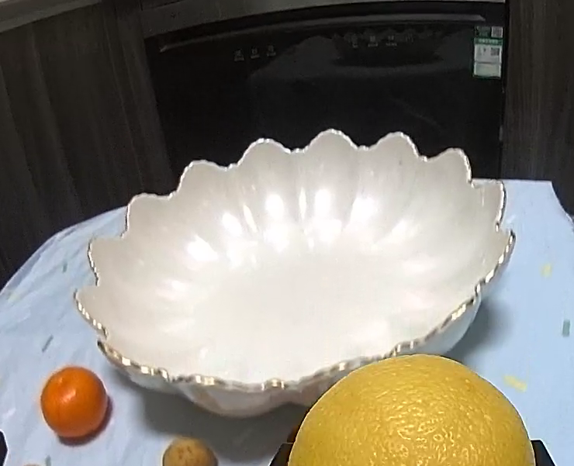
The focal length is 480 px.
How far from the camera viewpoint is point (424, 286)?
1.027 ft

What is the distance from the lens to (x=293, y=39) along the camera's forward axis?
0.728 m

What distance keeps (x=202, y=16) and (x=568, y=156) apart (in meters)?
0.655

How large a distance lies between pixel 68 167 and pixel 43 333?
389 millimetres

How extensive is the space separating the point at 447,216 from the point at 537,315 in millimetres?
99

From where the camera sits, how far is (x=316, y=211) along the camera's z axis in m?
0.416

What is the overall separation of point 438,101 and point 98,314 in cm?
62.2

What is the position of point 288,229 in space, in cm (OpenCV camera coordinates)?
(0.1, -0.3, 41.1)

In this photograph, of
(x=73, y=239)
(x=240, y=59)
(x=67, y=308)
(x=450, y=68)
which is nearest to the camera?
(x=67, y=308)

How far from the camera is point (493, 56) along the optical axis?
659 mm

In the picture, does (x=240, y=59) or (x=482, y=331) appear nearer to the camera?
(x=482, y=331)

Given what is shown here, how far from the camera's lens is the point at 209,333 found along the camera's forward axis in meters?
0.322

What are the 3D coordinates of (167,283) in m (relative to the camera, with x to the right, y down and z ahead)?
(-0.094, 0.036, 0.364)

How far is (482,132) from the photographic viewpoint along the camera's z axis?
2.382 feet

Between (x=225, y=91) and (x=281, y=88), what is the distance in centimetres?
9.9

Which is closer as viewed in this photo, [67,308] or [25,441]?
[25,441]

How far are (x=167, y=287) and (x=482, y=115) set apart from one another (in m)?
0.580

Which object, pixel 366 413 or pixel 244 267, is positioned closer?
pixel 366 413

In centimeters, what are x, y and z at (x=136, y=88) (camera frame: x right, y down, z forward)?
(-28.3, -26.9, 82.2)

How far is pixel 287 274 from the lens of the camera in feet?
1.199

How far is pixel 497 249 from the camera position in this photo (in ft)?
0.821

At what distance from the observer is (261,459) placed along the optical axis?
9.09 inches

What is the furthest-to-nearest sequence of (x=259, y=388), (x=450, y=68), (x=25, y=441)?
(x=450, y=68) > (x=25, y=441) > (x=259, y=388)
